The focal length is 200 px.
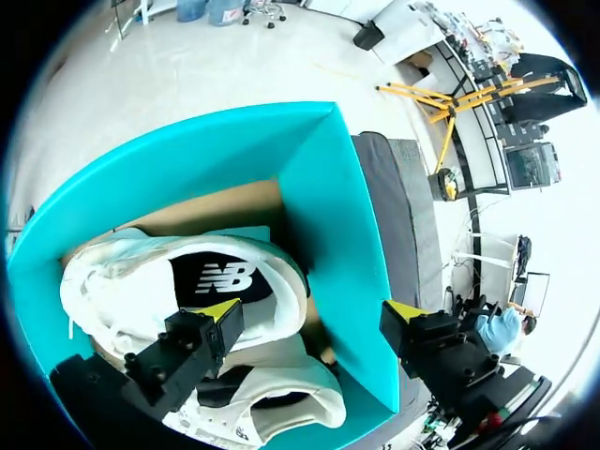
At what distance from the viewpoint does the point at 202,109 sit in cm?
83.2

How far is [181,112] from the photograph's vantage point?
781mm

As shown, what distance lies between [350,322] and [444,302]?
2.172 metres

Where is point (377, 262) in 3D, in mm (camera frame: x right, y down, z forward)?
(38, 18, 110)

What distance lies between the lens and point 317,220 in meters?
0.160

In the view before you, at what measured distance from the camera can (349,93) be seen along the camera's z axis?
1.226 meters

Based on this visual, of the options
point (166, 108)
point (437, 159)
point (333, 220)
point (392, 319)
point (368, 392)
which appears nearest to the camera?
point (392, 319)

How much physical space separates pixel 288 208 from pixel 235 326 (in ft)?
0.460

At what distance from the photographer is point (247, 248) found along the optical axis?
0.373 ft

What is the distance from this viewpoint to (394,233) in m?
0.305

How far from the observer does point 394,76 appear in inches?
58.04

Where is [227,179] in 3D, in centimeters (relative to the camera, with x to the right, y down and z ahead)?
(-7.8, -4.7, 16.3)

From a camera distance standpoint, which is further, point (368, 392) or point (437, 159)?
point (437, 159)

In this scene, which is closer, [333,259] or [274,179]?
[333,259]

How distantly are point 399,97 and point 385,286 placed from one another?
6.798 ft

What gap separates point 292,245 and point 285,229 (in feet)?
0.067

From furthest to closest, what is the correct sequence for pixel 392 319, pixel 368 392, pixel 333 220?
pixel 368 392, pixel 333 220, pixel 392 319

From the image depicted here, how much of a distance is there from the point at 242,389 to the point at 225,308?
0.347 ft

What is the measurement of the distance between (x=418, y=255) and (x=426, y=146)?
1765mm

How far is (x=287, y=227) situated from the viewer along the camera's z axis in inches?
8.85

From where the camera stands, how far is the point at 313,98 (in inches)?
43.69

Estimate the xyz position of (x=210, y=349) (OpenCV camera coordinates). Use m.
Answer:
(-0.043, 0.050, 0.064)

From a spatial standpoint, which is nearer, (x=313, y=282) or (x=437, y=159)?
(x=313, y=282)
